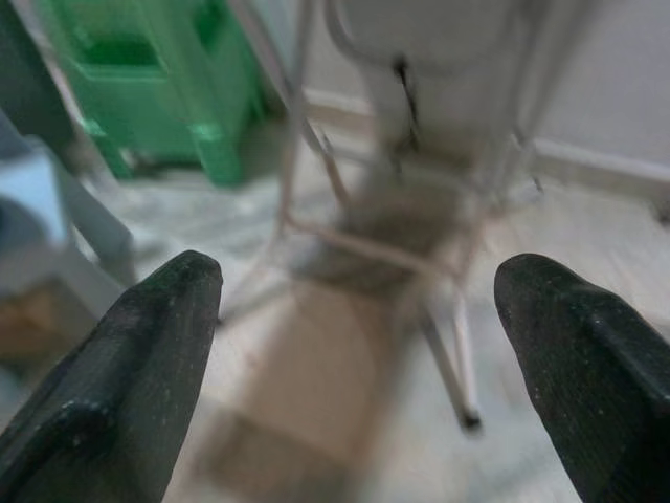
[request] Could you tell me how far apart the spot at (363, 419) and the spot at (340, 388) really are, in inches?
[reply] The 3D distance between the spot at (363, 419) and the spot at (340, 388) comes to 2.7 in.
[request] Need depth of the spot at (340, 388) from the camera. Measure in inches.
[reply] From where the picture was taken, the spot at (340, 388) is about 31.0 in away.
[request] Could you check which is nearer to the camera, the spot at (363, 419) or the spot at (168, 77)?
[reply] In this photo, of the spot at (363, 419) and the spot at (168, 77), the one closer to the camera is the spot at (363, 419).
